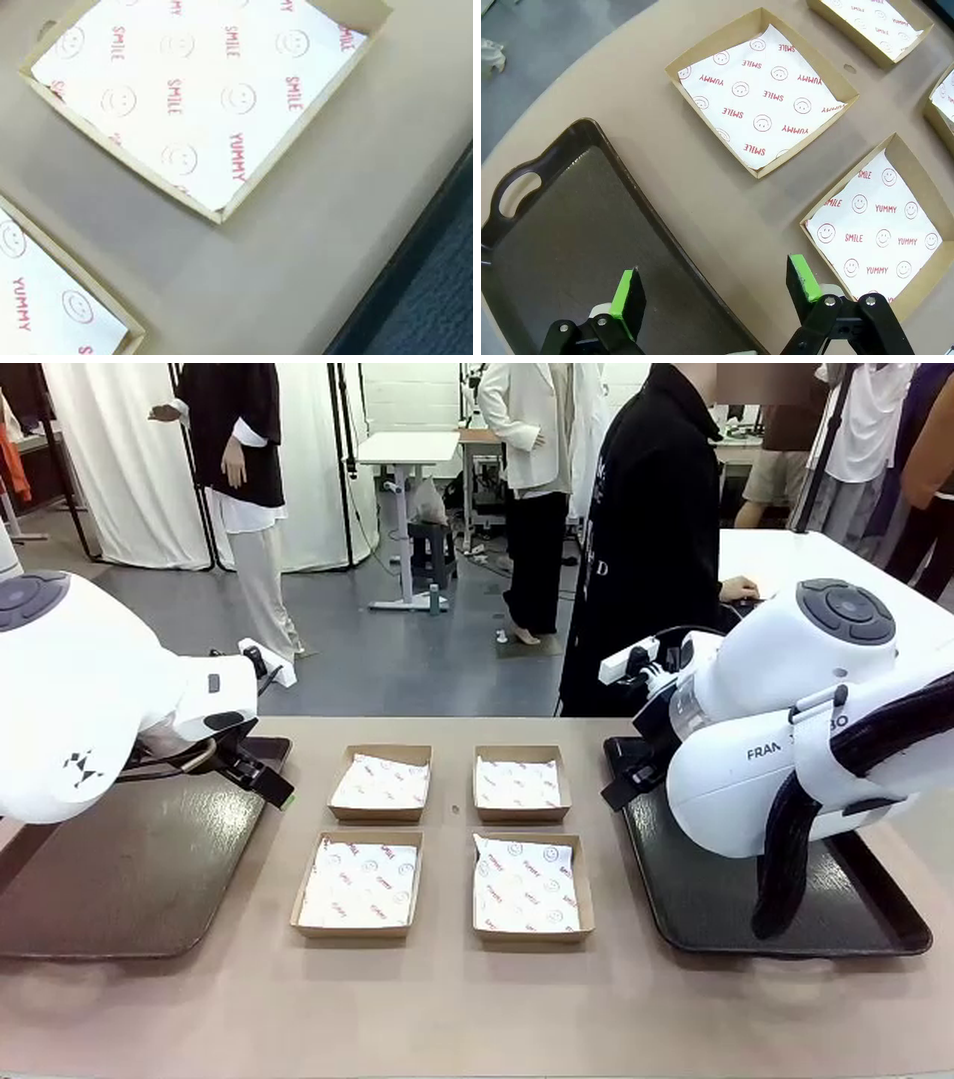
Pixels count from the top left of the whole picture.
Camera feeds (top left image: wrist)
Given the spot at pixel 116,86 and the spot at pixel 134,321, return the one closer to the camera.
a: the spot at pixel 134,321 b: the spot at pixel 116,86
a: the spot at pixel 134,321
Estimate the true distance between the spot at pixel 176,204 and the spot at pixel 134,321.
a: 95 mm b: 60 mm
b: 60 mm
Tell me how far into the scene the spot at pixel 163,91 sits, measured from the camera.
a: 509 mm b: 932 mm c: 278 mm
c: 278 mm
